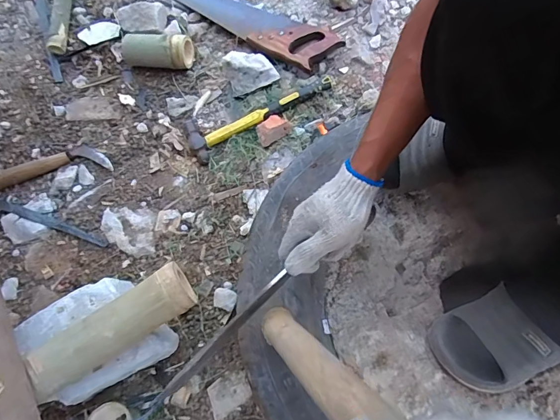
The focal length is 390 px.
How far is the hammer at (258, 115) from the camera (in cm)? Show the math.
Edge pixels: (186, 138), (330, 88)
Actual size parallel to the image plane: about 31.6 cm
Apparent size = sqrt((330 - 186)^2 + (138 - 88)^2) = 152 px
Distance from the camera = focal length * actual size / apparent size = 390 * 31.6 / 152 = 81.1 cm
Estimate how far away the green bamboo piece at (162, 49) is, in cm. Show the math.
Edge pixels: (120, 50), (195, 52)
Actual size parallel to the image plane: about 16.3 cm
Apparent size = sqrt((195 - 120)^2 + (52 - 50)^2) = 75 px
Distance from the camera = focal length * actual size / apparent size = 390 * 16.3 / 75 = 84.8 cm
